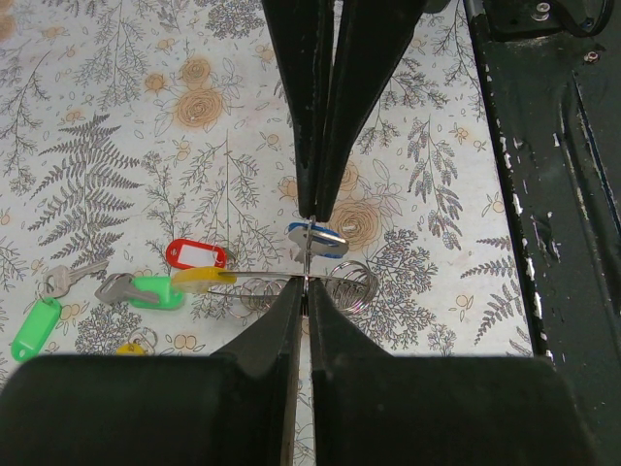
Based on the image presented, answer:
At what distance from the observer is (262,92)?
32.1 centimetres

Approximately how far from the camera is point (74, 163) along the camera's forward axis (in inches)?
12.71

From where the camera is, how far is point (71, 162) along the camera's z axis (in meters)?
0.323

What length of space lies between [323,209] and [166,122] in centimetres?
25.0

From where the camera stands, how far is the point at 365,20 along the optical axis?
0.279 feet

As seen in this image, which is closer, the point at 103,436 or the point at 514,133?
the point at 103,436

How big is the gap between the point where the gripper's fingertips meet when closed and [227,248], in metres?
0.143

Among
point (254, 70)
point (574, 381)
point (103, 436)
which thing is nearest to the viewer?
point (103, 436)

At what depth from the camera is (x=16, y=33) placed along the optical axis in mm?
387

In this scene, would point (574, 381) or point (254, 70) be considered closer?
point (574, 381)

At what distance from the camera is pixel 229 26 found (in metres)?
0.351

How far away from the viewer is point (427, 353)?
0.782ft

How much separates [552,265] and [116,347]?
0.991ft

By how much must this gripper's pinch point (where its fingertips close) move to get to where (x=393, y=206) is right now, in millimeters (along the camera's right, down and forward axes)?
(62, -41, 124)

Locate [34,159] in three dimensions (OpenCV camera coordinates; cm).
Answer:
(-24.6, -6.9, 33.0)

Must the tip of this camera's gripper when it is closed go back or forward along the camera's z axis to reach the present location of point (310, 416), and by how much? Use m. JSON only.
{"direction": "forward", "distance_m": 0.086}

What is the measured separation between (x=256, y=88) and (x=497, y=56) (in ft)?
0.653

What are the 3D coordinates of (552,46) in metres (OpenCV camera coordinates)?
(0.189, -0.151, 0.294)

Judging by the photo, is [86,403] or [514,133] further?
[514,133]

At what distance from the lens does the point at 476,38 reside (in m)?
0.311

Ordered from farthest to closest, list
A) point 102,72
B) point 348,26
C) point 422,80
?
point 102,72 > point 422,80 > point 348,26

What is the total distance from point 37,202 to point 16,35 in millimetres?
205

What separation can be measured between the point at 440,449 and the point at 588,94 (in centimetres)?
33.7

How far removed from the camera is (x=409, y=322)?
245 millimetres

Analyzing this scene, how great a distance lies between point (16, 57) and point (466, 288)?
1.543ft

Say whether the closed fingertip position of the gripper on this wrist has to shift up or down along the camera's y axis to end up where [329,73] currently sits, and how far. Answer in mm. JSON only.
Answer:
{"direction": "up", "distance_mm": 62}

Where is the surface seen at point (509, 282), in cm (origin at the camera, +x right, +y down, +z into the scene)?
(12.9, 2.9, 24.5)
